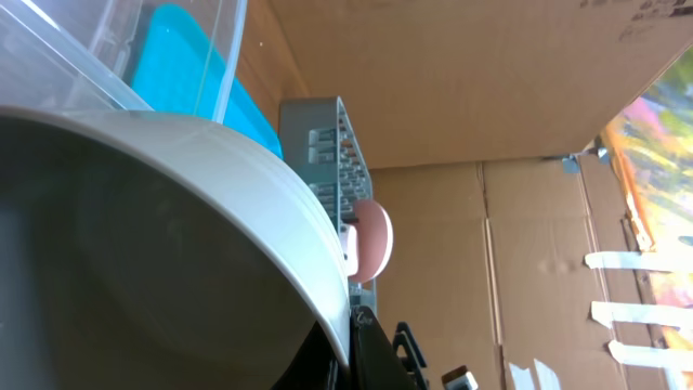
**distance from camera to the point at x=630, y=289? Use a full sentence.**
The point at x=630, y=289 is at a depth of 38.9 in.

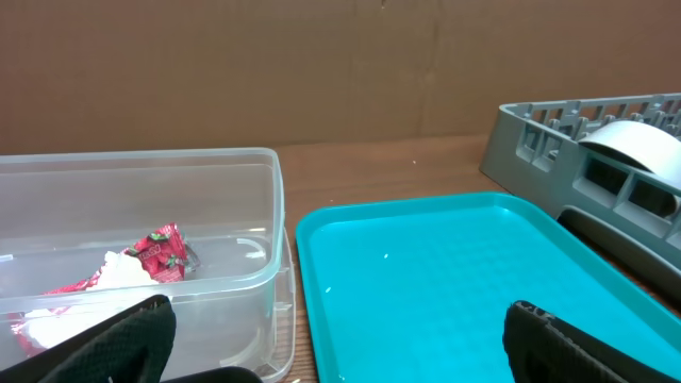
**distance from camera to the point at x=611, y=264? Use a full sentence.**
The point at x=611, y=264 is at a depth of 14.5 in.

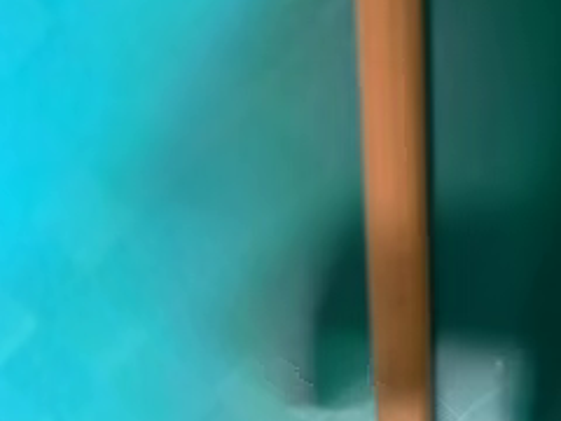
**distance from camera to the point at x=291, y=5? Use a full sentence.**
The point at x=291, y=5 is at a depth of 3.7 in.

